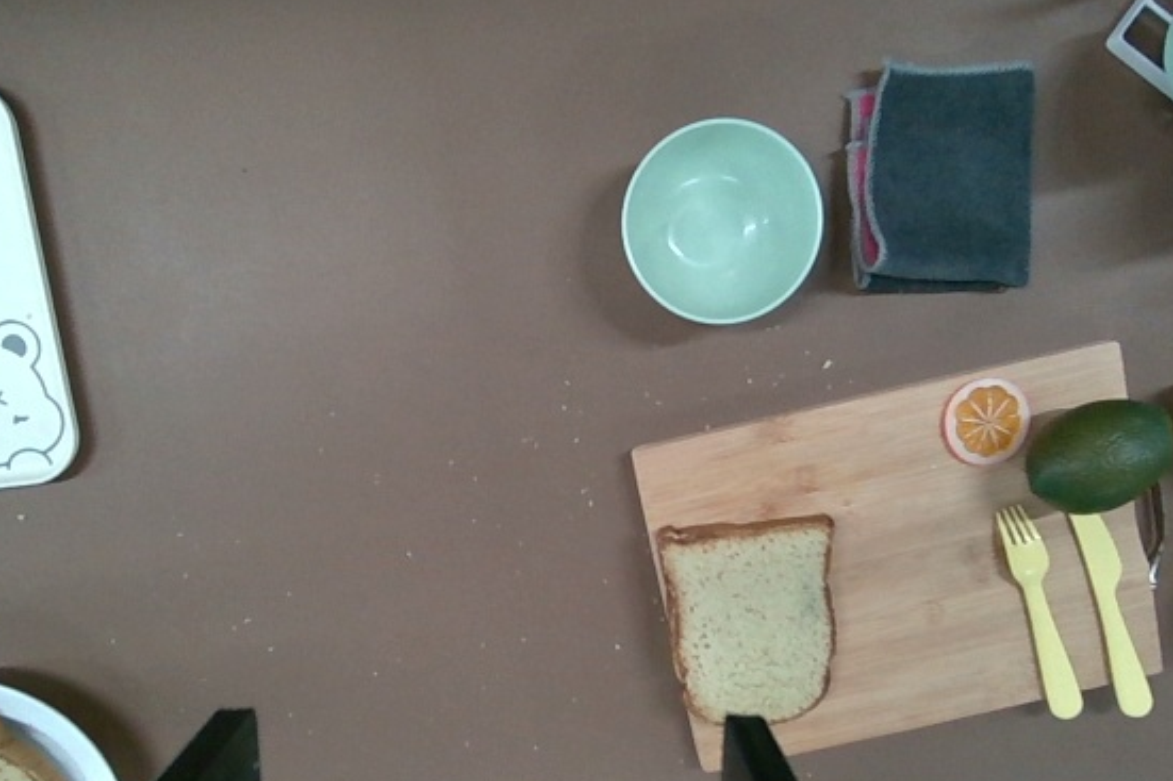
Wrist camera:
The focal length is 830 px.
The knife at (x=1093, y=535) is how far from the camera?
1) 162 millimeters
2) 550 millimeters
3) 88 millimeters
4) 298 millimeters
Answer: 2) 550 millimeters
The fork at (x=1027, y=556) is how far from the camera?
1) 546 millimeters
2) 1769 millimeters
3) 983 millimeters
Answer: 1) 546 millimeters
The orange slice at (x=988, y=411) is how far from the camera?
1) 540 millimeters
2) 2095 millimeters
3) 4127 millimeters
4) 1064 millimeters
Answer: 1) 540 millimeters
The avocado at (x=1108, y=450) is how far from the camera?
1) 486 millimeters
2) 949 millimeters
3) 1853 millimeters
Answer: 1) 486 millimeters
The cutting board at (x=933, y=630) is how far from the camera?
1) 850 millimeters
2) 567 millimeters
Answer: 2) 567 millimeters
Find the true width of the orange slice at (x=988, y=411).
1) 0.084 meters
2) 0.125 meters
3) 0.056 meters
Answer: 3) 0.056 meters
